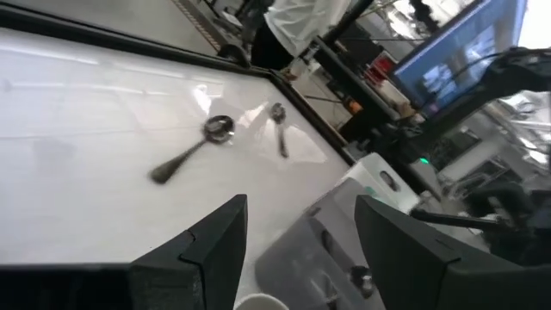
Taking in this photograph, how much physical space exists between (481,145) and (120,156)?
13.269 feet

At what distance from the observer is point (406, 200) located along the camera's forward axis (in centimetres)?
60.6

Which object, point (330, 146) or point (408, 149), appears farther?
point (330, 146)

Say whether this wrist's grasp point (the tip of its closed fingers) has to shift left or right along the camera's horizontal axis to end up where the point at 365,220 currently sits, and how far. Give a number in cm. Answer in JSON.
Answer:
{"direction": "right", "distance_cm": 2.0}

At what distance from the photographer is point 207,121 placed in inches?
14.94

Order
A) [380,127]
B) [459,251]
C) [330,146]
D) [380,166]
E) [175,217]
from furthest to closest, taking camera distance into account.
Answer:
[380,127], [330,146], [380,166], [175,217], [459,251]

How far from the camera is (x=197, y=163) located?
322 mm

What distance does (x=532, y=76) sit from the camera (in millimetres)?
497

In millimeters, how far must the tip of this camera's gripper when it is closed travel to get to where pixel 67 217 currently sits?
177

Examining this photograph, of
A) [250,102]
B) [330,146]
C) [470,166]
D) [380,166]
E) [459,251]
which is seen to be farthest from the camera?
[470,166]

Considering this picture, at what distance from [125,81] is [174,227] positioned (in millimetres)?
202

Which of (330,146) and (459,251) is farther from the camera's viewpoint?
(330,146)

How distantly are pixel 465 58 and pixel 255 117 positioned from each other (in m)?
0.85

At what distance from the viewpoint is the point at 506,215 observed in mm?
342

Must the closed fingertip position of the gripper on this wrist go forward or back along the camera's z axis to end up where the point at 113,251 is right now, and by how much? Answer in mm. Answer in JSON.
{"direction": "forward", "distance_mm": 85}

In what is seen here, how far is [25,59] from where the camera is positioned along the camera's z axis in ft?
0.85

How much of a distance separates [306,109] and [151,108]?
496 mm

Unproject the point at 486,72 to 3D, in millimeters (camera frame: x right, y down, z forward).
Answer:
(419, -170, 553)

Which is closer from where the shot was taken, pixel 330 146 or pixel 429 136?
pixel 429 136

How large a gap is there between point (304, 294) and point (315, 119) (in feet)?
1.92

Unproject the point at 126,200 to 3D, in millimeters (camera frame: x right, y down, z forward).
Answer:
(-125, 35, 229)

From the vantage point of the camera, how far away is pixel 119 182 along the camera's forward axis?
9.32 inches

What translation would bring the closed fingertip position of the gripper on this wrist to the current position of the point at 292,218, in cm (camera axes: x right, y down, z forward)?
(0.9, 6.2, 26.2)

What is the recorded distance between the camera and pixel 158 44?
1.403 feet

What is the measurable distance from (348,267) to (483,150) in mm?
3815

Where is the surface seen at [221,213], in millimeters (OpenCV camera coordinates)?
(-17, 17, 87)

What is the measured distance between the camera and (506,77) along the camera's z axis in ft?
1.74
